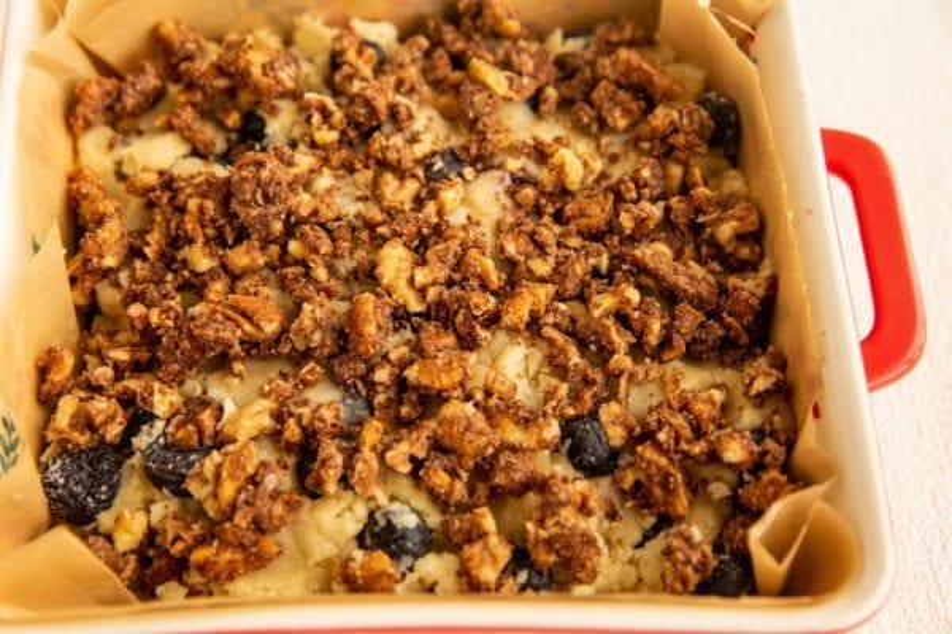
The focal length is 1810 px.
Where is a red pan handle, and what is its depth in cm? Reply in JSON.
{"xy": [881, 257], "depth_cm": 47.4}
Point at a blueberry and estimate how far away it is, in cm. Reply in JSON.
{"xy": [83, 482], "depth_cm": 45.7}
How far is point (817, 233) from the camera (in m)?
0.462
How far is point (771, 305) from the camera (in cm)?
47.9
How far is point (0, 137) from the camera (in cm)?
48.5
